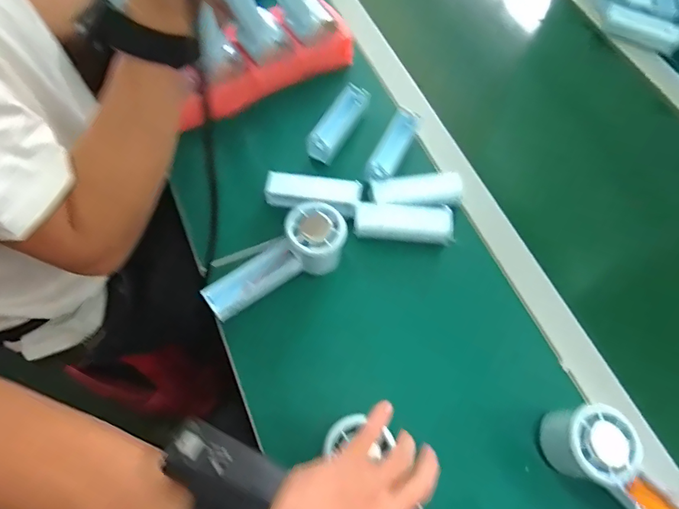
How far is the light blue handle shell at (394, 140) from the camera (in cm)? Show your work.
Endpoints: (410, 110), (370, 181)
True size ≈ 9.4 cm
Size in the image = √((410 - 370)² + (181 - 110)²) = 81 px
Focal length ≈ 450 px
Distance from the camera = focal length × true size / size in the image = 450 × 9.4 / 81 = 52.2 cm
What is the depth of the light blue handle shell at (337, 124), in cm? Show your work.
Endpoints: (361, 88), (312, 159)
True size ≈ 10.5 cm
Size in the image = √((361 - 312)² + (159 - 88)²) = 86 px
Distance from the camera = focal length × true size / size in the image = 450 × 10.5 / 86 = 54.9 cm
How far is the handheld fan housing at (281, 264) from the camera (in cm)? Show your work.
Endpoints: (221, 321), (340, 213)
True size ≈ 16.0 cm
Size in the image = √((340 - 221)² + (321 - 213)²) = 161 px
Distance from the camera = focal length × true size / size in the image = 450 × 16.0 / 161 = 44.7 cm
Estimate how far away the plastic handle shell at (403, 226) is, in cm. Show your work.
Endpoints: (353, 221), (454, 226)
True size ≈ 10.8 cm
Size in the image = √((454 - 353)² + (226 - 221)²) = 101 px
Distance from the camera = focal length × true size / size in the image = 450 × 10.8 / 101 = 48.1 cm
